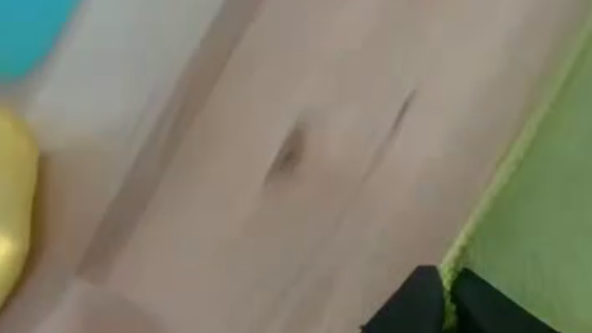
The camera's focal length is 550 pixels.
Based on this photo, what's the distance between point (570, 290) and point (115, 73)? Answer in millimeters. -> Around 169 mm, point to point.
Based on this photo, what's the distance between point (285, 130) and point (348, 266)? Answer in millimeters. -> Around 50 mm, point to point.
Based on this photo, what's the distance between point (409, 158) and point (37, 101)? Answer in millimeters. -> Around 131 mm, point to point.
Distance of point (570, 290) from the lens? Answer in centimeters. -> Looks like 15.5 cm.
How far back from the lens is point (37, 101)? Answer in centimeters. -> I'd say 20.8 cm.
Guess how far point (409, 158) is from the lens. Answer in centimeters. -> I'd say 17.3 cm.
